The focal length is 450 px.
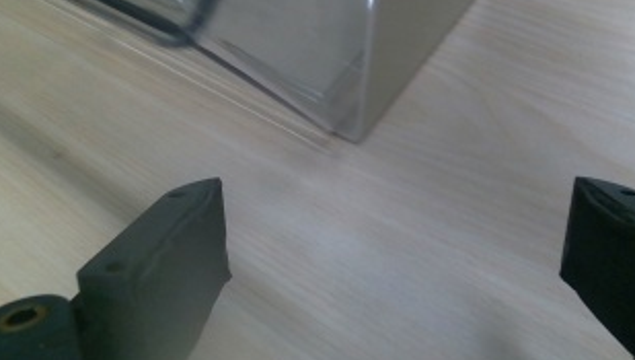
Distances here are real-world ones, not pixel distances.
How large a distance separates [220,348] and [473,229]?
0.09 metres

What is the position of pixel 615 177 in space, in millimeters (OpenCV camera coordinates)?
(104, -1, 147)

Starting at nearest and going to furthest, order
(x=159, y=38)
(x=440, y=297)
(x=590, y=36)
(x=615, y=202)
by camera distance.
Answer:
1. (x=615, y=202)
2. (x=440, y=297)
3. (x=590, y=36)
4. (x=159, y=38)

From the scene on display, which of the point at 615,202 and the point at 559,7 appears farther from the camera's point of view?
the point at 559,7

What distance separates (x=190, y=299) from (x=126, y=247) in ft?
0.06

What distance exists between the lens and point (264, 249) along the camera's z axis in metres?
0.15

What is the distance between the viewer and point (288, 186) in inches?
6.30

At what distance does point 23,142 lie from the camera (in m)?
0.18

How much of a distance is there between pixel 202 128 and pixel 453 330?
0.385 feet

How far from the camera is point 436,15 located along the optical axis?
0.18 meters

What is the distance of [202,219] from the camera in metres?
0.09

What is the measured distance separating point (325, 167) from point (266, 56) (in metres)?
0.07

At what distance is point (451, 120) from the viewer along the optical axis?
0.17m

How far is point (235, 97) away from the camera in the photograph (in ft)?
0.61

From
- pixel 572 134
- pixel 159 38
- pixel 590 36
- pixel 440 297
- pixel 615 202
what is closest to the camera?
pixel 615 202

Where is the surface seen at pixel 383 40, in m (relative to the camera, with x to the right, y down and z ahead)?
(0.022, -0.047, 0.148)

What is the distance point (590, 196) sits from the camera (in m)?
0.08

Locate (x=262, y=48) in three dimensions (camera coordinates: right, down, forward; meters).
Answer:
(-0.024, -0.058, 0.199)

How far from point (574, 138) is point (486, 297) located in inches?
2.85

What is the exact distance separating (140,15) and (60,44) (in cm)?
3.8

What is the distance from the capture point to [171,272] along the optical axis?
0.250ft

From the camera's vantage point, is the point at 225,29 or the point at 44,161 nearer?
the point at 44,161

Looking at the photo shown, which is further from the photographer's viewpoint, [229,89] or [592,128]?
[229,89]
